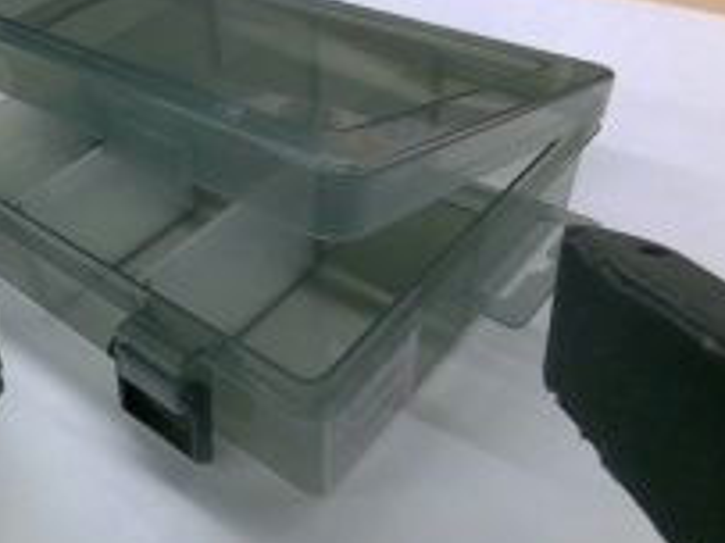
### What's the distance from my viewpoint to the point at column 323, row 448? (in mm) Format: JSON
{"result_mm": 163}

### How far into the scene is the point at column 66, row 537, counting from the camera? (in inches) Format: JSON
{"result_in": 6.5}

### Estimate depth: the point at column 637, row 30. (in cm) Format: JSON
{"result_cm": 34.6}

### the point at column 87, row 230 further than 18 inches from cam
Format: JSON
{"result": false}

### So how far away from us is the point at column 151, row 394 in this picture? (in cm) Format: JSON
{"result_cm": 17.1}

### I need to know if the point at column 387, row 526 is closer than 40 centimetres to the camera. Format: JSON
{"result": true}

